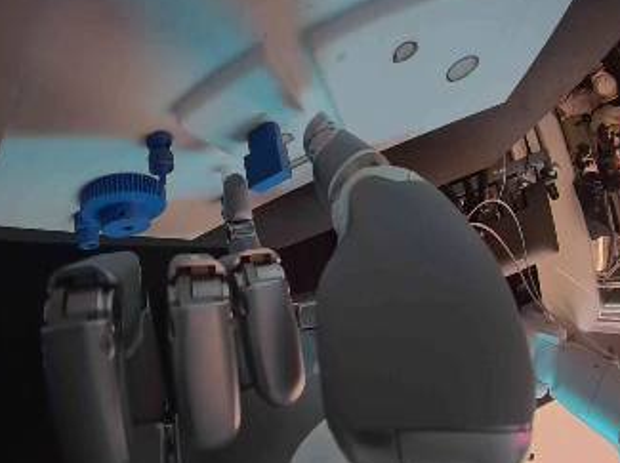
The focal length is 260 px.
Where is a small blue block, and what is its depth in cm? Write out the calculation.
Location: (268, 155)
Edge pixels: (247, 156), (289, 156)
Span in the image = 289 - 247 = 42 px
Actual span ≈ 2.2 cm
Depth = focal length × actual span / span in the image = 260 × 2.2 / 42 = 13.6 cm
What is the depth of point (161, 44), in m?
0.075
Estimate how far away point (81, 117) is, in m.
0.083
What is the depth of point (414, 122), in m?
0.181
